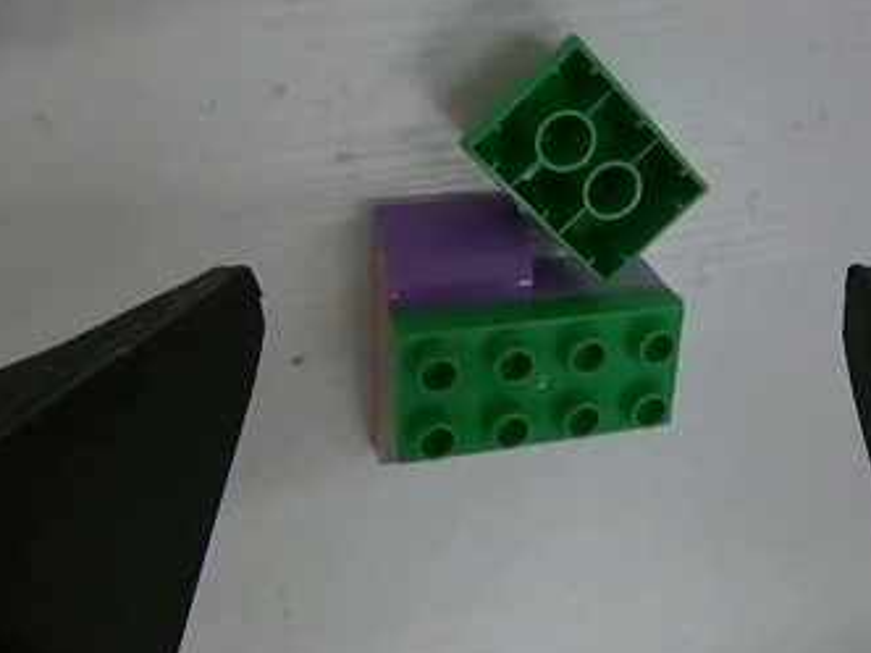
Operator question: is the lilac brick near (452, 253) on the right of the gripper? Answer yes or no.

No

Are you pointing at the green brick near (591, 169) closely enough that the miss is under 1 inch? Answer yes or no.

No

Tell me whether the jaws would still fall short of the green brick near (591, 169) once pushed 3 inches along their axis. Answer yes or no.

No

